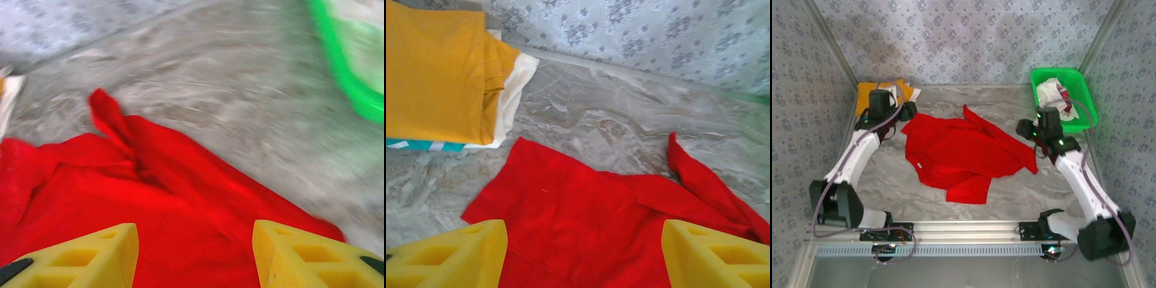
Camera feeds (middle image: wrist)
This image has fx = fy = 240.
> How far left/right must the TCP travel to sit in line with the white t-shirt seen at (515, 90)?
Left by 10.6 centimetres.
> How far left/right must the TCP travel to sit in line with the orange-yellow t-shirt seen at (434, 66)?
Left by 18.6 centimetres.
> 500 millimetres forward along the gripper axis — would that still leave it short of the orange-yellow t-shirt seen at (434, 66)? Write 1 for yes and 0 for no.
0
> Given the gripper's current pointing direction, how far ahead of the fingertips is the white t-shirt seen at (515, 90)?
About 29.2 centimetres.
